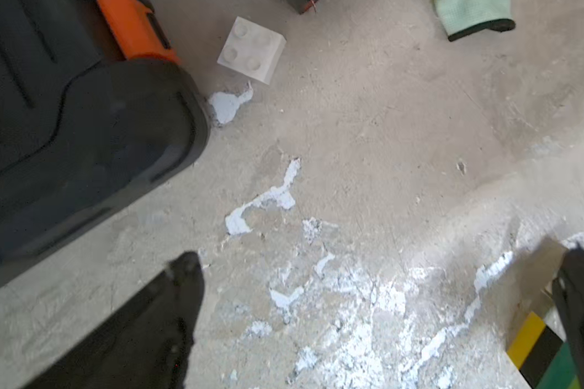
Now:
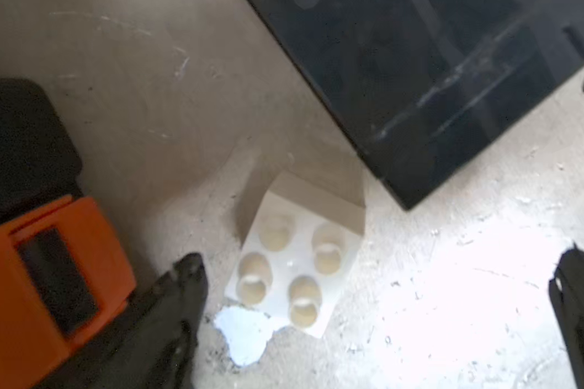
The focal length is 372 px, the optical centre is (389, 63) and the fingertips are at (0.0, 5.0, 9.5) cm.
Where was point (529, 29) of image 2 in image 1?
out of view
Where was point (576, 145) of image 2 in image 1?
[386, 8]
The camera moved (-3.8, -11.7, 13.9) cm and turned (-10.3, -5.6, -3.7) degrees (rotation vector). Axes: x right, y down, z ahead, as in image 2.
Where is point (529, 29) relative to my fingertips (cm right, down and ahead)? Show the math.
Same point in image 1: out of view, so can't triangulate
Depth by eye ≈ 8.4 cm
Right of the camera = (x − centre x) × depth ÷ focal length = (529 − 389) × 8.4 ÷ 372 = 3.2 cm
Down from the camera = (y − centre y) × depth ÷ focal length = (29 − 63) × 8.4 ÷ 372 = -0.8 cm
From the fingertips = (right, down, depth) − fingertips = (3.2, -0.8, 8.4) − (0.0, 5.0, 9.5) = (3.2, -5.8, -1.1) cm
Between the fingers? no
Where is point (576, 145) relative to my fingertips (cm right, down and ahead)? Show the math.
Same point in image 1: (386, 8)
Lens distortion: small
With the camera's turn undone = (386, 8) rotated by (10.3, 5.6, 3.7) degrees = (429, -62)
Disparity in y = -62 − 145 = -207 px
Pixels from centre = -62 − 63 = -125 px
Depth = (focal length × move down − pixels from centre × move ahead) ÷ disparity = (372 × (-11.7) − (-125) × 13.9) ÷ (-207) = (-4352.4 − (-1737.5)) ÷ (-207) = -2614.9 ÷ (-207) = 12.6 cm
Right of the camera ≈ 6.4 cm
Down from the camera ≈ 2.6 cm
From the fingertips = (right, down, depth) − fingertips = (6.4, 2.6, 12.6) − (0.0, 5.0, 9.5) = (6.4, -2.4, 3.1) cm
Between the fingers? no
